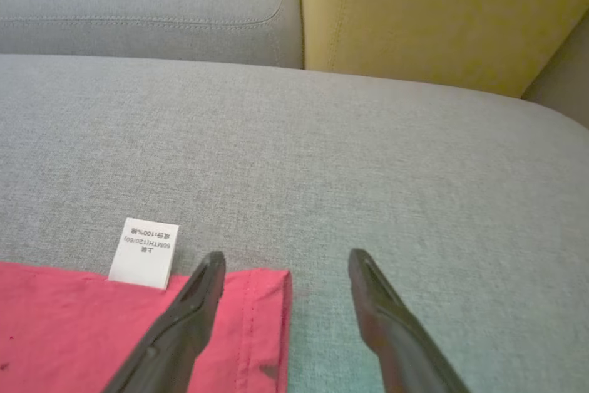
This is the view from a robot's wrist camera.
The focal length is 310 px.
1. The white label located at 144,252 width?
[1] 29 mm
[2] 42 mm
1
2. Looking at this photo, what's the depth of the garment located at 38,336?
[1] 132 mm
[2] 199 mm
1
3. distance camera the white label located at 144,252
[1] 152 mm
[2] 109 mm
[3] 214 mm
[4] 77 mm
1
